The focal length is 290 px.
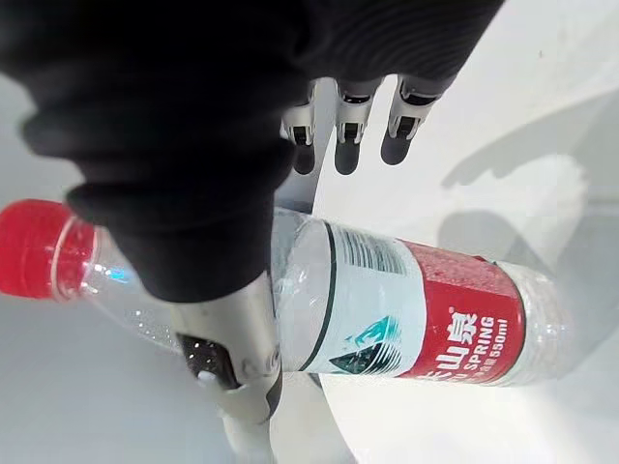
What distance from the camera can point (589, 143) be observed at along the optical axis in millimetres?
128

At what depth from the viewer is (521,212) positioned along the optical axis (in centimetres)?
15.3

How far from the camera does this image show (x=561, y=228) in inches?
5.20

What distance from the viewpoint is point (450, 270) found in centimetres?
12.6

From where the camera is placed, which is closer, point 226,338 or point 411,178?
point 226,338

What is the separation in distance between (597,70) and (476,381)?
151 millimetres

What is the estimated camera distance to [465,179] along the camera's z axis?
196mm

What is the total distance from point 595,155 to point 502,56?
99mm

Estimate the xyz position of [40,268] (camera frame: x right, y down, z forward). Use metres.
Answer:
(-0.084, 0.009, 0.095)

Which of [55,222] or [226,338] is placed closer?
[226,338]

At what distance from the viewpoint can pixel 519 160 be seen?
0.527 feet

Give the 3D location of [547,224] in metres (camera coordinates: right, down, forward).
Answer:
(0.118, -0.008, 0.138)

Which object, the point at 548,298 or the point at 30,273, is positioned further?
the point at 548,298

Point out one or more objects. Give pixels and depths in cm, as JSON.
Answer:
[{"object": "bottle", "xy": [387, 309], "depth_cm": 10.6}]

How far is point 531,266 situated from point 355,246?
9.7 centimetres

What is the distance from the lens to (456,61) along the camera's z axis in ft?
0.20

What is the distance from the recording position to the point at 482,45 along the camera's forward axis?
203 millimetres

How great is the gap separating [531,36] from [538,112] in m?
0.05
